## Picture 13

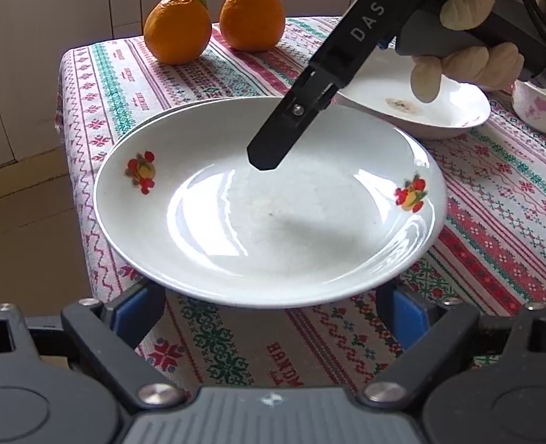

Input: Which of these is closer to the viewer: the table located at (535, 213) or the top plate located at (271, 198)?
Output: top plate
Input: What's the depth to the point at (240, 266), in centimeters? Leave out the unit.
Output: 16.2
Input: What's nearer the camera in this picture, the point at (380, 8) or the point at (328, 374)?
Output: point at (380, 8)
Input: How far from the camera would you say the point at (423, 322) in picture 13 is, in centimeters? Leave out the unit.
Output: 10.5
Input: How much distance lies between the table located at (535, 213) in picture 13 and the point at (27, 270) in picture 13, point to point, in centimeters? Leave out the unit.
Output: 104.2
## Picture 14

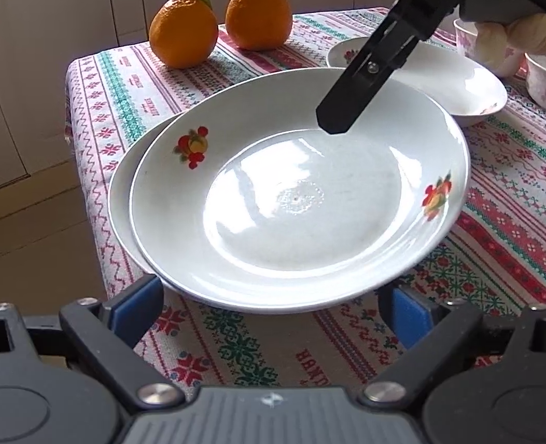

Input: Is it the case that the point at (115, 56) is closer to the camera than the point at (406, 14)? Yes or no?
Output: No.
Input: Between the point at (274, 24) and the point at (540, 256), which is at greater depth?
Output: point at (274, 24)
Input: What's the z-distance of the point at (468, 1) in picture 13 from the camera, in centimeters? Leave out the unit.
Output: 16.7
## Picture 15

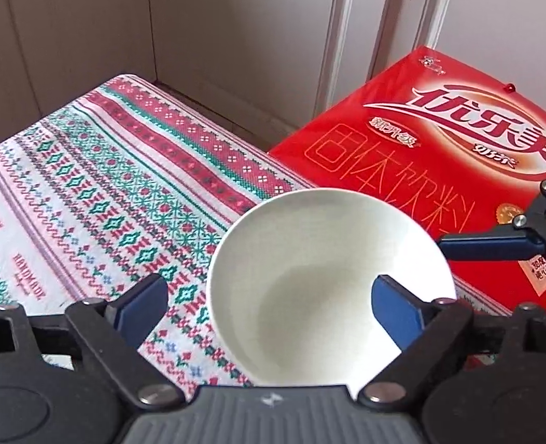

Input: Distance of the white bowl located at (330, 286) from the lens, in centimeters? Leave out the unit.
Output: 20.7
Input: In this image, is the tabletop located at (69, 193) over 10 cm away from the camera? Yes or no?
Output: Yes.
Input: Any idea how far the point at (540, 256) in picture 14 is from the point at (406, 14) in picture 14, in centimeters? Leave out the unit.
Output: 17.8
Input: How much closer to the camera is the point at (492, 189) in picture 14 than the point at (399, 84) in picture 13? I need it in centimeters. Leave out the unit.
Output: 15.1
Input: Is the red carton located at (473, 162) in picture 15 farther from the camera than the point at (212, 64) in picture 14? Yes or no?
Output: No.
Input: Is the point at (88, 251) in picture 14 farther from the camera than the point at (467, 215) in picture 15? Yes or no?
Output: Yes.
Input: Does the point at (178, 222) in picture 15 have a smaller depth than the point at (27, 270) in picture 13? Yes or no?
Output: Yes.
